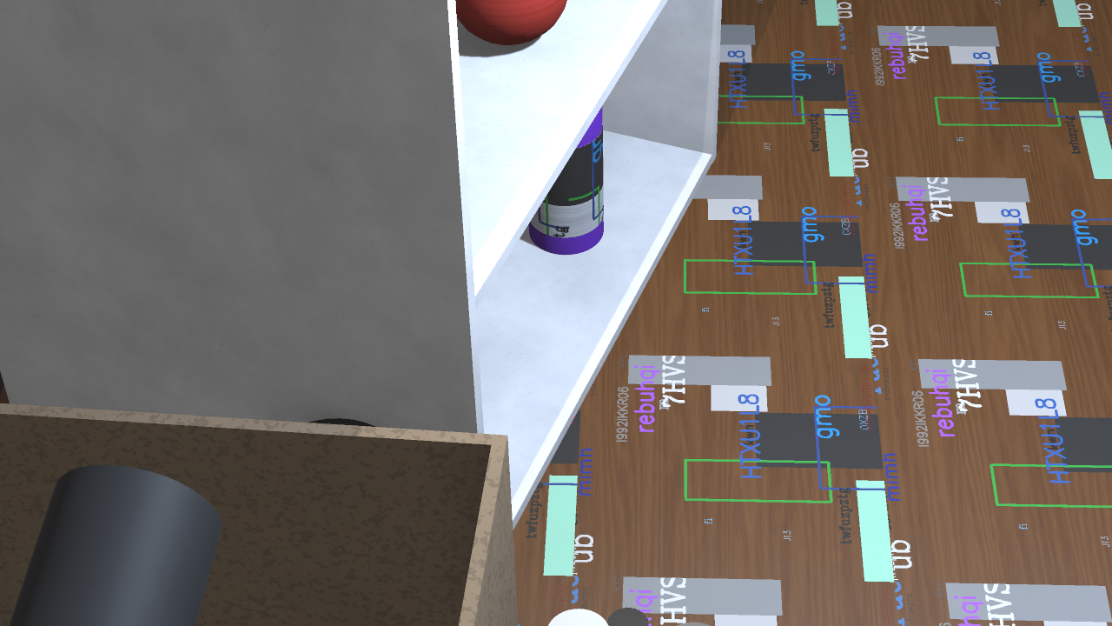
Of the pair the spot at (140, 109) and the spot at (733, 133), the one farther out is the spot at (733, 133).
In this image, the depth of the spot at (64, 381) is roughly 119.6 centimetres.
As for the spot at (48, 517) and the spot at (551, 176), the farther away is the spot at (551, 176).
